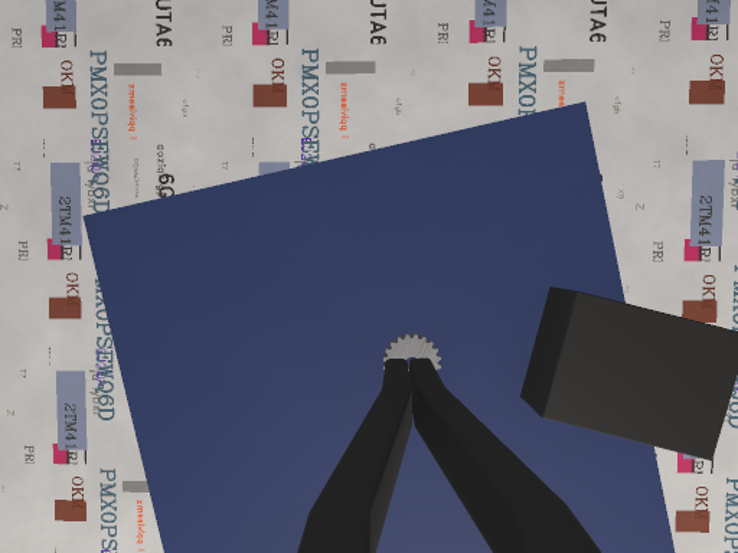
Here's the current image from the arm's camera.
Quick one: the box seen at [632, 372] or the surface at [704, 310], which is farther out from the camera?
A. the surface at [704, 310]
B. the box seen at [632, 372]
A
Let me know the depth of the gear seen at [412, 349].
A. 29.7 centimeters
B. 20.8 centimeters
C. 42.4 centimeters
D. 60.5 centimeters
A
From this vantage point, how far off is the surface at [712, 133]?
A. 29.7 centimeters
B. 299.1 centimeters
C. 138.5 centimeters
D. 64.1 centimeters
A
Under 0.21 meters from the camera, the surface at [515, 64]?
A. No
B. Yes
A
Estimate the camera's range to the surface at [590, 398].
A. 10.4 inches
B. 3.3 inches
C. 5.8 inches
A
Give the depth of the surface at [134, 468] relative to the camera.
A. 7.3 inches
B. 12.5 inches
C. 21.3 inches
B
